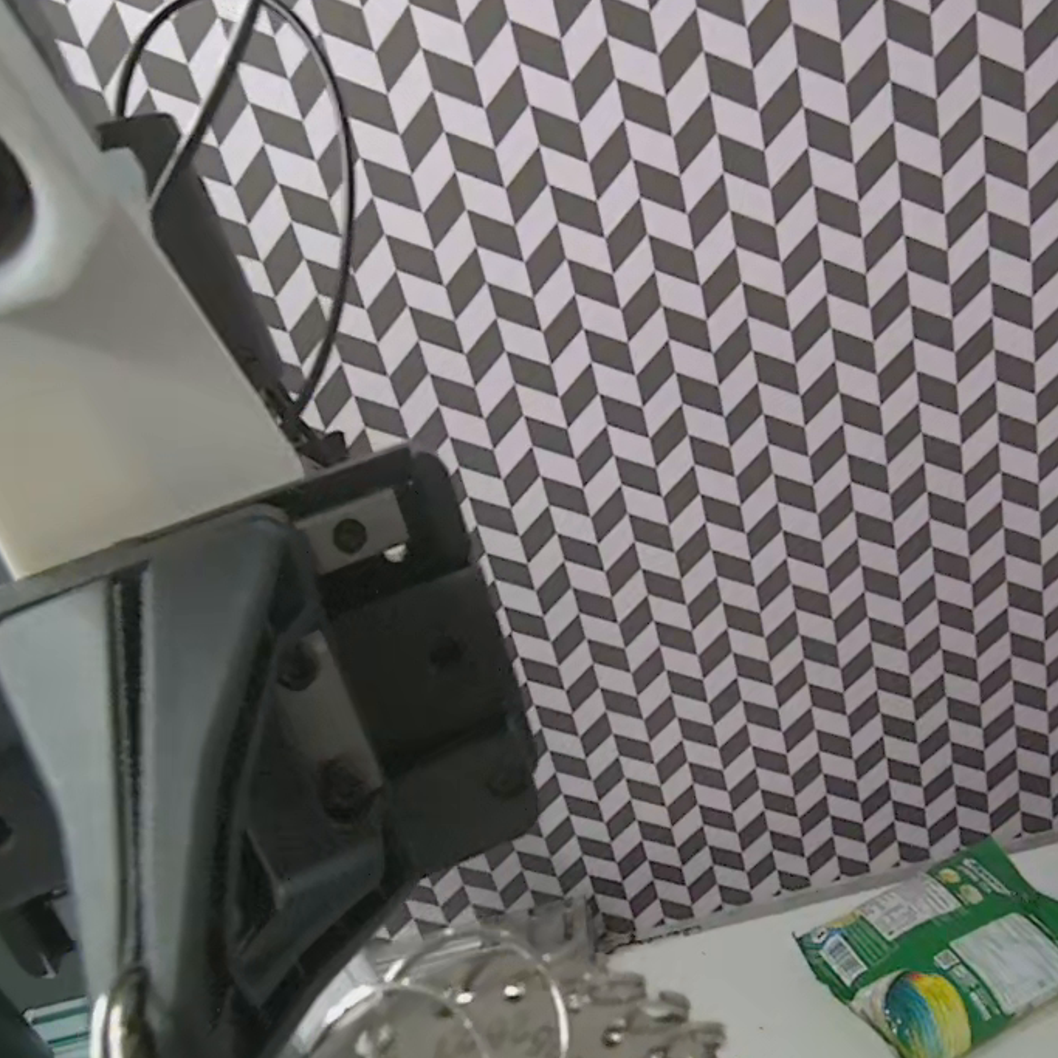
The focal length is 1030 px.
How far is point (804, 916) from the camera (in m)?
0.748
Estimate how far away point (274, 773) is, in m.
0.161
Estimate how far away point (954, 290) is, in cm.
59.2
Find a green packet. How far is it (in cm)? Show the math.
Pixel: (956, 951)
Opposite edges: (856, 1011), (1040, 893)
Span in the image = √((1040 - 856)² + (1011 - 893)²) = 219 px
Real span ≈ 14.9 cm
Depth = focal length × real span / span in the image = 1030 × 14.9 / 219 = 70.1 cm
